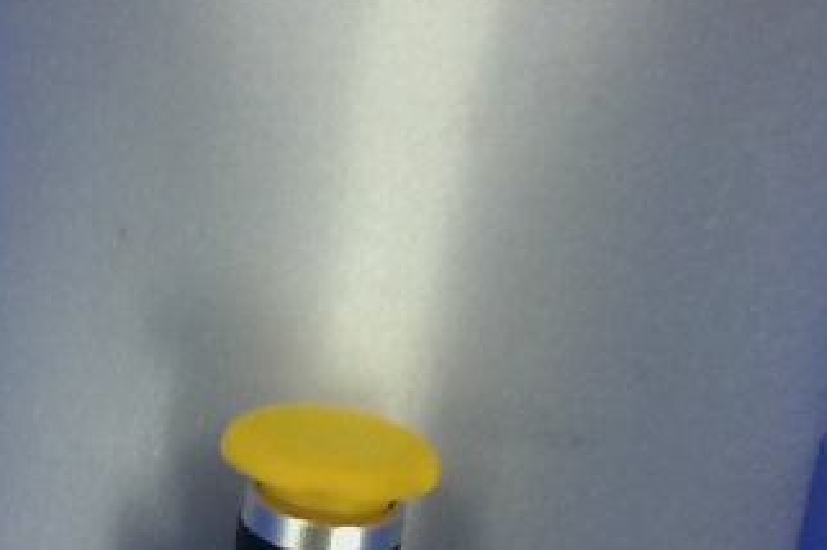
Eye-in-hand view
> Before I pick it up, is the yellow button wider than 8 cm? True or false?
false
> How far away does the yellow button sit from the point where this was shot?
around 21.8 cm
